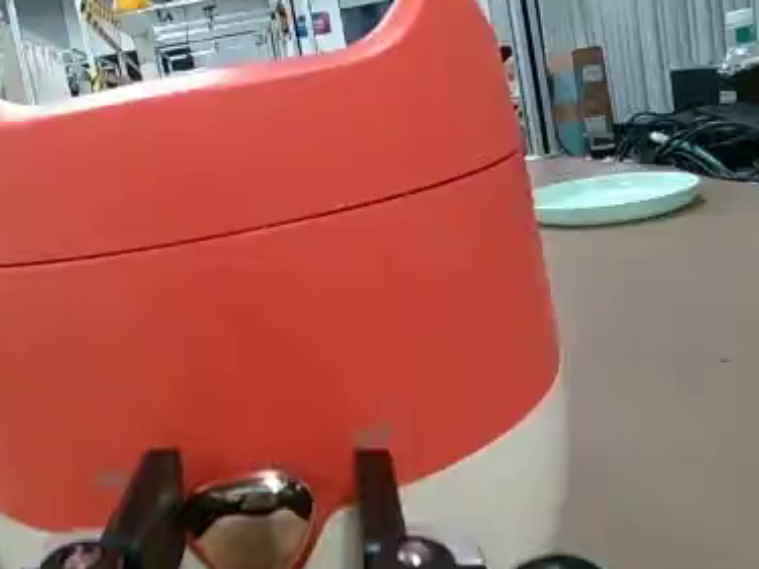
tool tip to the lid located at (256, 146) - 7 centimetres
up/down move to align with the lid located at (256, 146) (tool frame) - up: 7 centimetres
